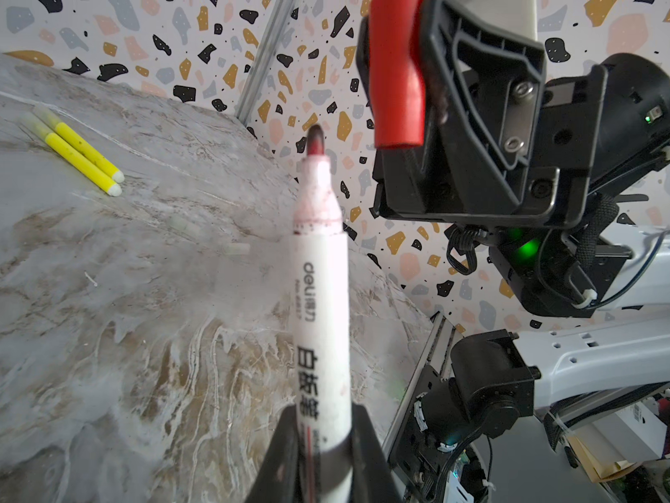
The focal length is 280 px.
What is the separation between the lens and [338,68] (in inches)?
26.94

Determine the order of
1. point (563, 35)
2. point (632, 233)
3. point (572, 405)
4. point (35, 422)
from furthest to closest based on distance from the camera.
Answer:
1. point (572, 405)
2. point (563, 35)
3. point (632, 233)
4. point (35, 422)

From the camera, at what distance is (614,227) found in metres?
0.245

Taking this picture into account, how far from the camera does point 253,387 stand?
0.909 feet

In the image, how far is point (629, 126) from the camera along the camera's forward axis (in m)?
0.172

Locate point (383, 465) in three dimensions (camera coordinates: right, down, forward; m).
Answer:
(0.010, 0.043, 0.059)

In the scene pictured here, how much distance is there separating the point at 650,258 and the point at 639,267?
0.010 m

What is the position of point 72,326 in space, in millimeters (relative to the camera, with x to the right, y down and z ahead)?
(-214, 57, 223)

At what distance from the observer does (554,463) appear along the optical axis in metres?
0.508

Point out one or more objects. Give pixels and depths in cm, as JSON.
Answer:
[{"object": "red pen cap", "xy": [397, 86], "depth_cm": 8.5}, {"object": "white-barrelled pen", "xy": [321, 305], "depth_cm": 6.4}]

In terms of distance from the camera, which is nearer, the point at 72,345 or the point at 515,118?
the point at 515,118

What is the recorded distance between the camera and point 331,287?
0.064 m

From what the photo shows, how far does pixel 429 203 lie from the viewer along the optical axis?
143 mm

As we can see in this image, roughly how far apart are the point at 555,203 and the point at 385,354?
0.353m

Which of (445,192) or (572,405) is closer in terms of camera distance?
(445,192)

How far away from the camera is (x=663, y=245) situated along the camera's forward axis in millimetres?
232

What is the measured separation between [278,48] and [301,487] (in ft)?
2.879

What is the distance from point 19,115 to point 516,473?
0.814 meters
